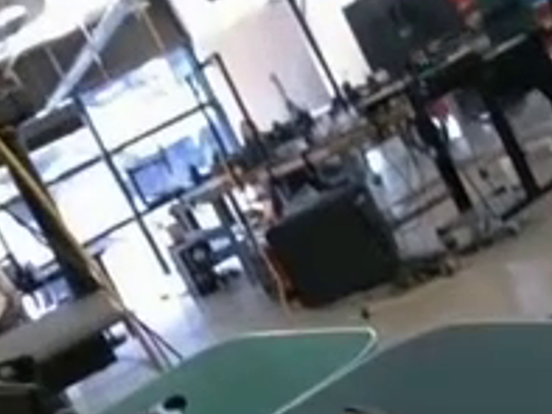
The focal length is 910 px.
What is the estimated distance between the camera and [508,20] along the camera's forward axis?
187.48 inches

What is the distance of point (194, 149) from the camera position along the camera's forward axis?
5.52 m

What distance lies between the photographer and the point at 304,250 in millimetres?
4964

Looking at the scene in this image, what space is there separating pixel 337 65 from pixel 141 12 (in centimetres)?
123.9

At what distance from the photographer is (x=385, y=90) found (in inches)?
192.03

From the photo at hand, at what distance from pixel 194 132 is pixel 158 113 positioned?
0.26 meters

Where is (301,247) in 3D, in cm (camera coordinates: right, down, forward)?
(12.5, 22.7, 496.8)

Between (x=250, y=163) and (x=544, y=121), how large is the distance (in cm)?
165.5

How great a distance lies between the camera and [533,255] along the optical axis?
415.3cm

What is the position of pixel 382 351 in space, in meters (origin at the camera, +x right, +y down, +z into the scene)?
(0.061, 0.085, 0.537)

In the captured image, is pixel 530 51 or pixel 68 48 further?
pixel 68 48

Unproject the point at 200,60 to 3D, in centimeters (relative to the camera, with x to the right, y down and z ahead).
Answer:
(-47.0, -88.0, 553.6)

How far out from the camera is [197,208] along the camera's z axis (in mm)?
5506

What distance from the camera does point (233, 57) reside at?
18.131ft

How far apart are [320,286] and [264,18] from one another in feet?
5.56

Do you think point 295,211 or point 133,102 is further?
point 133,102

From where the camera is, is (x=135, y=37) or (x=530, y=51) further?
(x=135, y=37)

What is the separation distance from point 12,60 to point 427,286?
283.0cm

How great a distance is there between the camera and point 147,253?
17.956 feet

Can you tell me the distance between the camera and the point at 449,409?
530 millimetres

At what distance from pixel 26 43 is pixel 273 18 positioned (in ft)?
4.91
